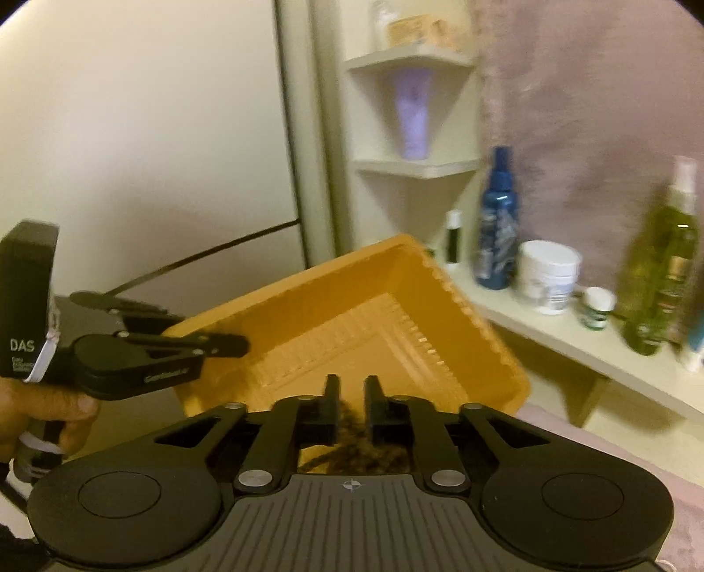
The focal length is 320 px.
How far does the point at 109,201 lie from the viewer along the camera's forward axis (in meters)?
0.383

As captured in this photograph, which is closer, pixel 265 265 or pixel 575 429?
pixel 575 429

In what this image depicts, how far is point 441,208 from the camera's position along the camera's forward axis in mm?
416

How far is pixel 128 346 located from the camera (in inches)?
5.93

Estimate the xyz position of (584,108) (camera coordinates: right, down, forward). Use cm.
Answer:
(22.2, -18.2, 20.5)

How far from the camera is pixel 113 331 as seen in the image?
156mm

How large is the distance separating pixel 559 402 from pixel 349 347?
247 mm

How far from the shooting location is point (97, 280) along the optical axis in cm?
41.1

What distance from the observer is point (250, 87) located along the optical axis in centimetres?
44.6

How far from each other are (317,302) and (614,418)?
1.177 ft

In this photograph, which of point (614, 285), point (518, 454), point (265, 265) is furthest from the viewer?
point (265, 265)

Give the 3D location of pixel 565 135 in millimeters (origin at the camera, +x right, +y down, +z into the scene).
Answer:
(211, -163, 235)

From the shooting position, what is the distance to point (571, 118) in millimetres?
221

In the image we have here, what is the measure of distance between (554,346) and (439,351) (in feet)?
0.408

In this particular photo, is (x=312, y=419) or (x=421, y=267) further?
(x=421, y=267)

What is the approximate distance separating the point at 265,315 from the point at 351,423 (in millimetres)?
120

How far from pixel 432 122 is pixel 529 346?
1.022 feet

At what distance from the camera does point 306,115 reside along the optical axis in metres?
0.488

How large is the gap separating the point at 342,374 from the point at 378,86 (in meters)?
0.348

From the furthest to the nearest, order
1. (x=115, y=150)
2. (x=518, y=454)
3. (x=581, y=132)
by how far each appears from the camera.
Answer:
1. (x=115, y=150)
2. (x=581, y=132)
3. (x=518, y=454)

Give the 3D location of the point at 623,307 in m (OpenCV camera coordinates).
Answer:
(0.281, 0.004, 0.246)

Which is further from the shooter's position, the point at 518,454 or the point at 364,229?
the point at 364,229

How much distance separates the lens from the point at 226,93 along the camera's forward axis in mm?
427
